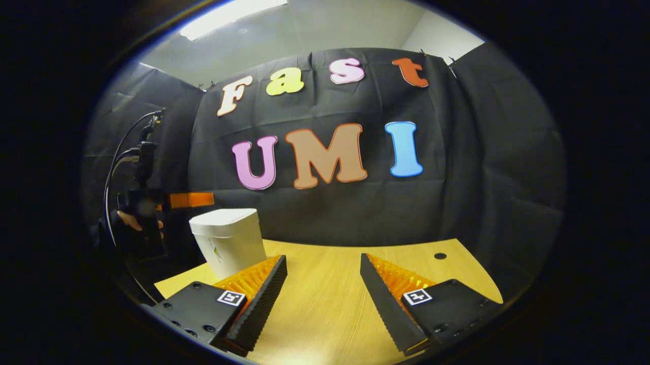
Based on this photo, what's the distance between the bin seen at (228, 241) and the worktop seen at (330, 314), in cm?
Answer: Around 32.9 cm.
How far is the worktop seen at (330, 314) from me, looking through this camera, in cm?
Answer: Around 31.6 cm.
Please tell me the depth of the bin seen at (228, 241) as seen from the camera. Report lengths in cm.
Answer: Around 36.2 cm.
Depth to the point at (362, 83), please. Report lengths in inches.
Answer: Around 24.7 in.
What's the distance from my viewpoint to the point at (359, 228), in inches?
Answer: Around 28.4 in.
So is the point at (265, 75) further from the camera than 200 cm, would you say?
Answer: Nope.
